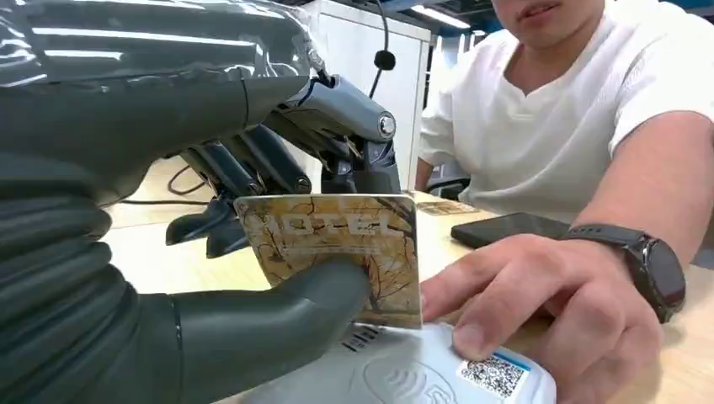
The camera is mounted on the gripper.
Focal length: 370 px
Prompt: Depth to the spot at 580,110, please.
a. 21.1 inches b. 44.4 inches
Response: a. 21.1 inches

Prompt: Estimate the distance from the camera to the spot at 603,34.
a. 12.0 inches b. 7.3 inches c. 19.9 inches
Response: c. 19.9 inches

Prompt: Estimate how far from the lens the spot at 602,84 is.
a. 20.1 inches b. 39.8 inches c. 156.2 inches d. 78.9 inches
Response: a. 20.1 inches

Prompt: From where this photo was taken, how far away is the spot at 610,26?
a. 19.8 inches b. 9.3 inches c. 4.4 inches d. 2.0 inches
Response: a. 19.8 inches

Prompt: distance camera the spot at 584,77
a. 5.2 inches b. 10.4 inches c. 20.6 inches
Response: c. 20.6 inches

